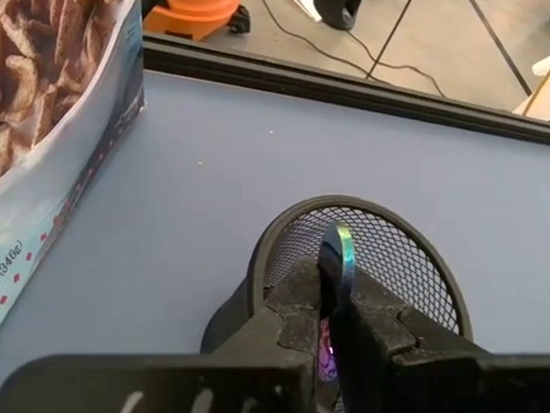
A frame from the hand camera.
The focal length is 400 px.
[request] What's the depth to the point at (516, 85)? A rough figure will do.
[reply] 248 cm.
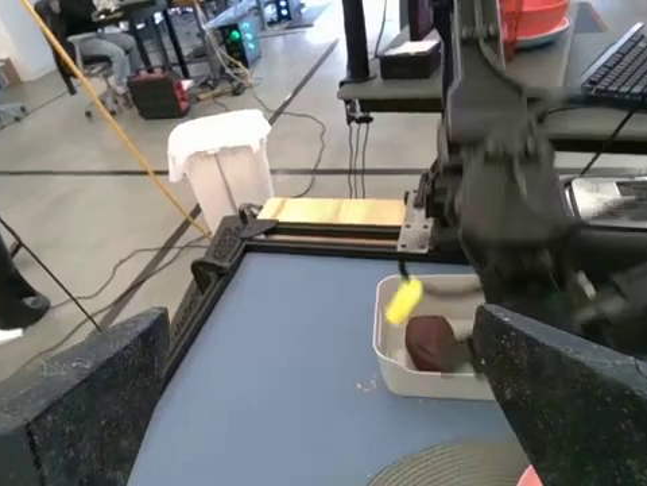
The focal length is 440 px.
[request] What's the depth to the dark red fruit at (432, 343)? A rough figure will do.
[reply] 53 cm.
